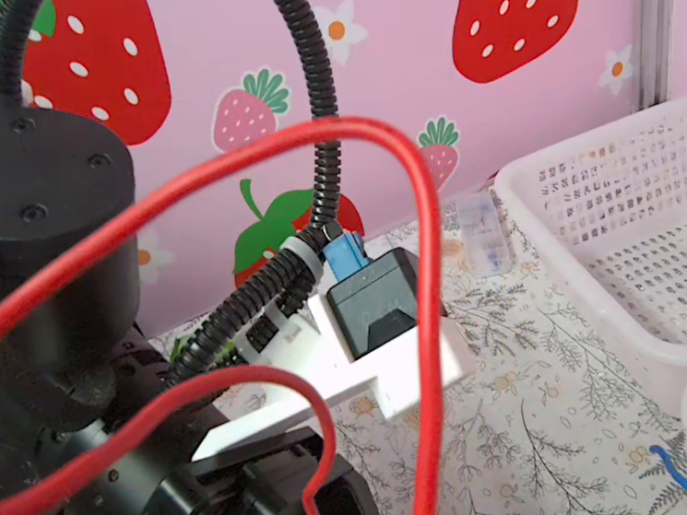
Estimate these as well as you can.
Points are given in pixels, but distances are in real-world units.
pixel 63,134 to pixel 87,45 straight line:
44 centimetres.
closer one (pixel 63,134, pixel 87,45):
Pixel 63,134.
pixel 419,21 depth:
68 centimetres.
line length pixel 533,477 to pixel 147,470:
31 centimetres.
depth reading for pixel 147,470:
20 centimetres.
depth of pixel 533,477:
43 centimetres.
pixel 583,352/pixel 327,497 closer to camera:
Pixel 327,497.
